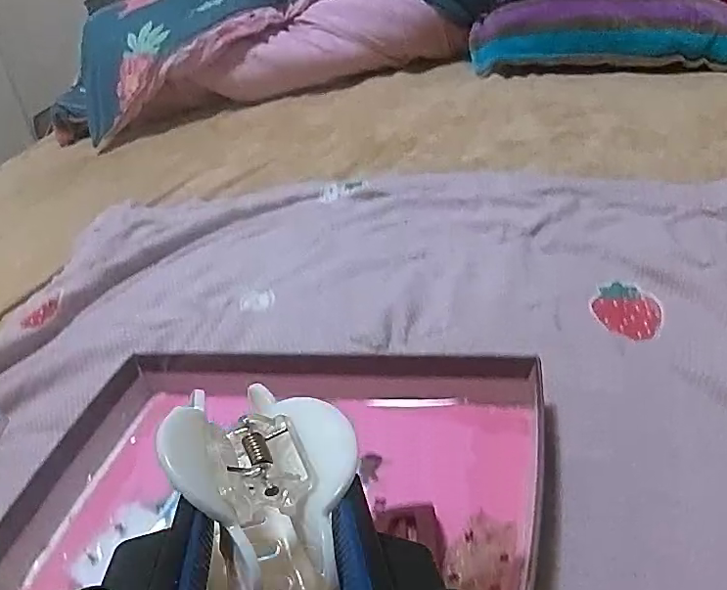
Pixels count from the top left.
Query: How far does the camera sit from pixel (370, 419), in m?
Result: 0.391 meters
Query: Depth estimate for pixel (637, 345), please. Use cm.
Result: 39.7 centimeters
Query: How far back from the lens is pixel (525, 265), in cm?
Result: 50.8 centimeters
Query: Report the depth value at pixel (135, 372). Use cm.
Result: 44.3 centimeters
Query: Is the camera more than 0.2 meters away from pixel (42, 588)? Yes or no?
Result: yes
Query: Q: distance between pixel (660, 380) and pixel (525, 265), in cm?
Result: 17.5 centimeters
